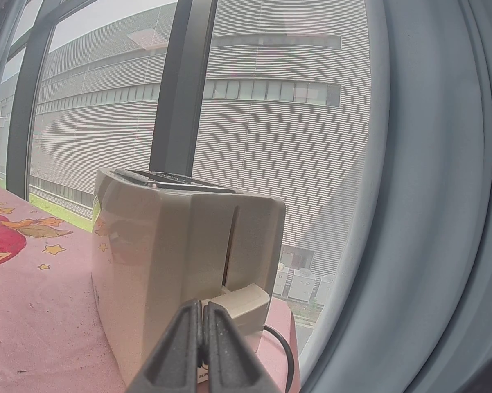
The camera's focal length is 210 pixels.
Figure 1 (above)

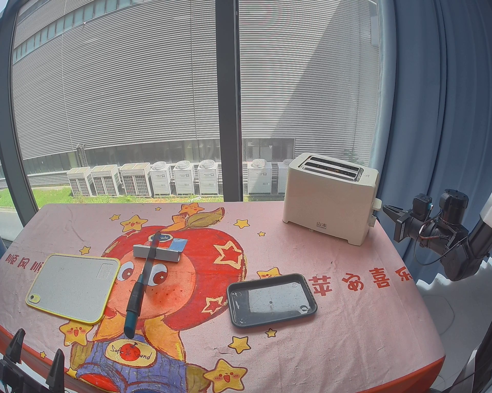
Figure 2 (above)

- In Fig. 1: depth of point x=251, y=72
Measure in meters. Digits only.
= 0.61
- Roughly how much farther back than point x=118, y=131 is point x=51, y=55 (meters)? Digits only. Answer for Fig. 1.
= 0.15
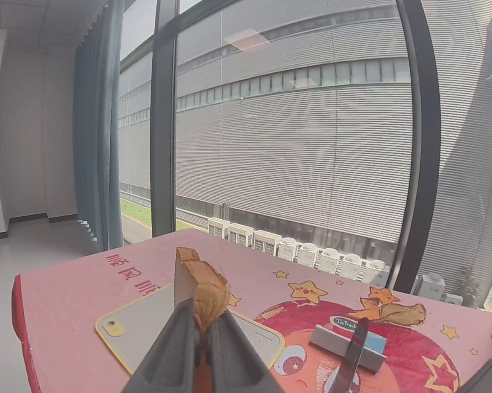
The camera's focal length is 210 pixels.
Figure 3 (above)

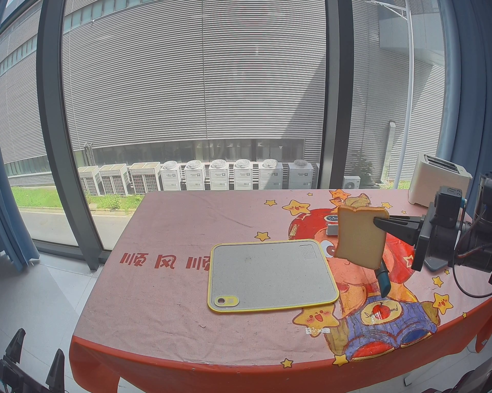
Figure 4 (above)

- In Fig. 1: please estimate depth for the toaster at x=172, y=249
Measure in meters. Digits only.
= 0.10
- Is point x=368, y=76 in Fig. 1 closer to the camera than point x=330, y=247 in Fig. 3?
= yes
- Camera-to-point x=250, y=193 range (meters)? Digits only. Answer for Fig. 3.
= 0.98
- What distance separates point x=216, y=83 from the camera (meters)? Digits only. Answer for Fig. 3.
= 1.00
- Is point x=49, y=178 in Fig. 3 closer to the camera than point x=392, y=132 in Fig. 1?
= no
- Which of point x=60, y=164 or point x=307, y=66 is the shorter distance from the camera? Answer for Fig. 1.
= point x=307, y=66
